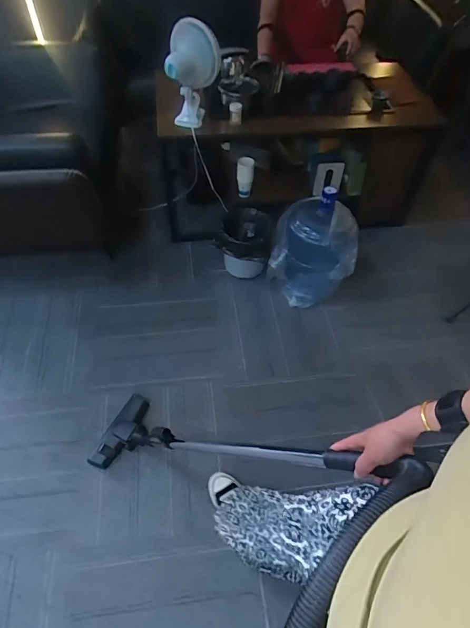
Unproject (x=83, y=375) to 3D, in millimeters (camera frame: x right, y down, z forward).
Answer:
(-560, 227, 1514)

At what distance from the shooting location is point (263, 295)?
176.0 cm

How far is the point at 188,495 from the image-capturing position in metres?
1.31

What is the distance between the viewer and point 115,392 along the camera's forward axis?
150.0cm

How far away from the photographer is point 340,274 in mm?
1649

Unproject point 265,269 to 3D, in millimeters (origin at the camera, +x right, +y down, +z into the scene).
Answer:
(131, -190, 1765)

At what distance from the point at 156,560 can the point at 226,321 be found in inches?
34.16

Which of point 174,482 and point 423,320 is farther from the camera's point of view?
point 423,320

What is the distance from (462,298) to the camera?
1.74 m

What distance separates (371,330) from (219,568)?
107.4cm

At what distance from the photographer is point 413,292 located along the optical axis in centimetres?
186.2

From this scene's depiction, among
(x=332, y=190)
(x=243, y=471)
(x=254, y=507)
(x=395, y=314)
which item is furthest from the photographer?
(x=395, y=314)

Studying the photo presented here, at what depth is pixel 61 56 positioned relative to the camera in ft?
6.02

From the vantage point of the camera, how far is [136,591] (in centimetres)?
116.7

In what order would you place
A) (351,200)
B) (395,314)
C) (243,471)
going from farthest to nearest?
(351,200)
(395,314)
(243,471)

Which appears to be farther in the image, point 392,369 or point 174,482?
point 392,369

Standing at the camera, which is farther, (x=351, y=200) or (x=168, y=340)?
(x=351, y=200)

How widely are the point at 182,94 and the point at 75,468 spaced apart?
1341 mm

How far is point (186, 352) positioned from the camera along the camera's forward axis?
161.6 cm

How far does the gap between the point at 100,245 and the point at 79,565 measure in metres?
1.22

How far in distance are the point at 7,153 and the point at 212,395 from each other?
105.8 cm

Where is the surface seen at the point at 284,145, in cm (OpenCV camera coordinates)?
(21.9, -74.6, 182.2)

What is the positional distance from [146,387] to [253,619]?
0.78 metres
